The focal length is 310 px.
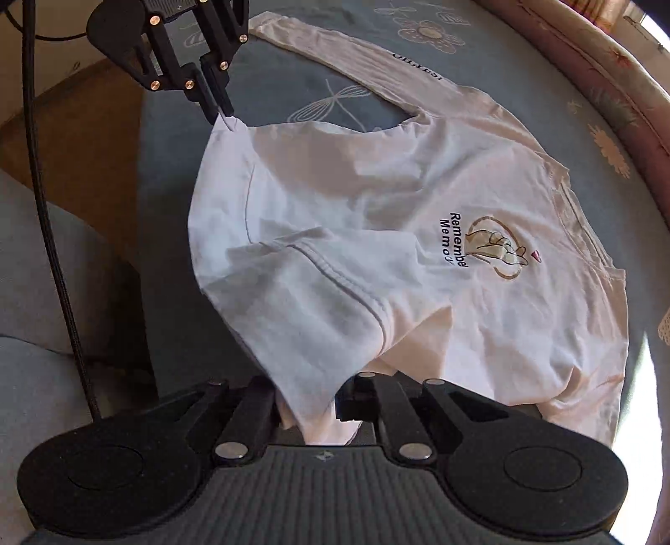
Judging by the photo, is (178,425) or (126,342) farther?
(126,342)

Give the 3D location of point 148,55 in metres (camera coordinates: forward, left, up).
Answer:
(0.156, 0.130, 0.174)

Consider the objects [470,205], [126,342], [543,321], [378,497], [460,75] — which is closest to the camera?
[378,497]

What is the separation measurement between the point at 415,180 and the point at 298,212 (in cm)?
13.5

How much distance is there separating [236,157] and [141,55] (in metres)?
0.119

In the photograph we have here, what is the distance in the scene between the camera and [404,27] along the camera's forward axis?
479 millimetres

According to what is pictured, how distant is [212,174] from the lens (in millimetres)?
199

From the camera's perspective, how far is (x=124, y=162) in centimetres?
110.3

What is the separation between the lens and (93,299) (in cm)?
29.7

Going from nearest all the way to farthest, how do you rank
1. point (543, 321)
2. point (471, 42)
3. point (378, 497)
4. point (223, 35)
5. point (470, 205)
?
point (378, 497)
point (223, 35)
point (543, 321)
point (470, 205)
point (471, 42)

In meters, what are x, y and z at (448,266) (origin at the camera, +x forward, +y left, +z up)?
(0.278, -0.116, 0.022)

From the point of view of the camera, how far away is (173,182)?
0.993 ft

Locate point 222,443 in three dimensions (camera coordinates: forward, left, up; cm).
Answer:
(6.0, 2.2, -3.3)

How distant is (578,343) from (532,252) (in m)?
0.118

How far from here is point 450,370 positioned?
0.244 meters

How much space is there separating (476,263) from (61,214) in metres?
0.476

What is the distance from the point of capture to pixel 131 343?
0.374 meters

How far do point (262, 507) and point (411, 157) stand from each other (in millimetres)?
359

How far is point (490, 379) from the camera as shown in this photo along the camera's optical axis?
0.805ft

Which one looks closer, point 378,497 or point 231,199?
point 378,497

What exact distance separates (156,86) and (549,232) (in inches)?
17.41

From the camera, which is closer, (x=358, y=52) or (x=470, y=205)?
(x=470, y=205)

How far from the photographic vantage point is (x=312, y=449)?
0.060 meters
